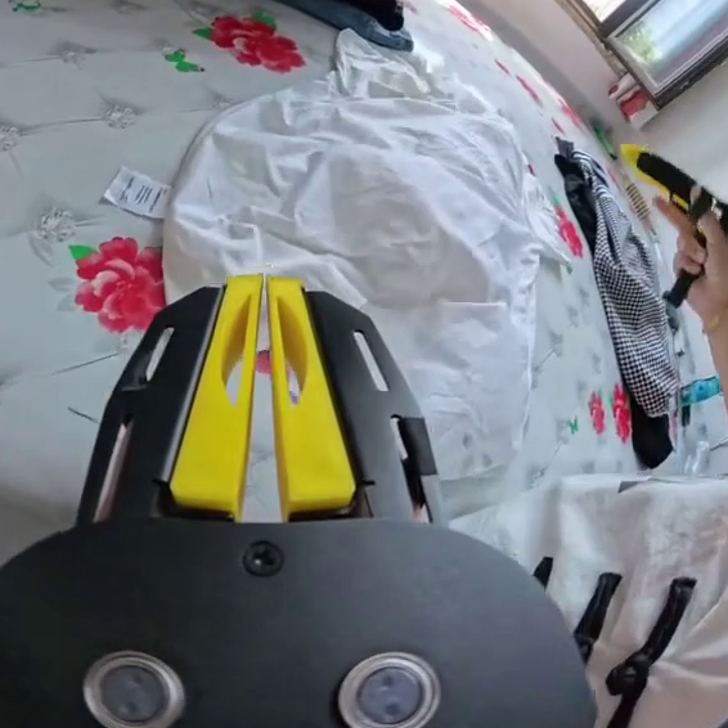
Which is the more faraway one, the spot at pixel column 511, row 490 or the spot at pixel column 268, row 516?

the spot at pixel column 511, row 490

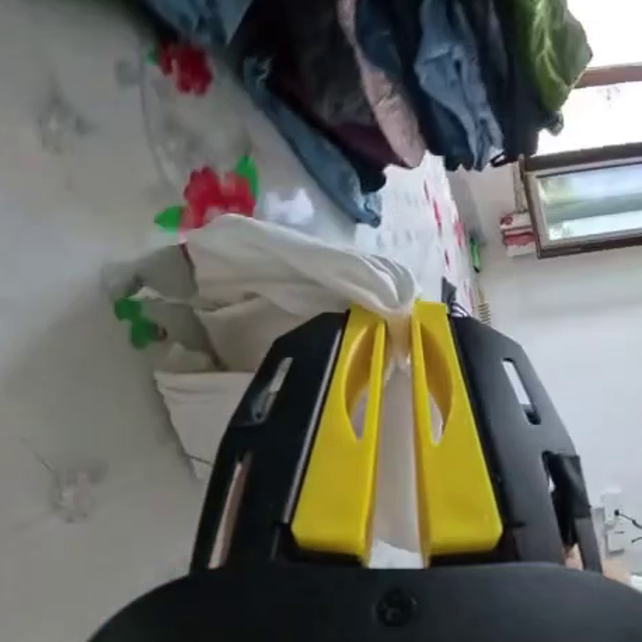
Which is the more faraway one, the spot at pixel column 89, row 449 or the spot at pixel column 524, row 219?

the spot at pixel column 524, row 219

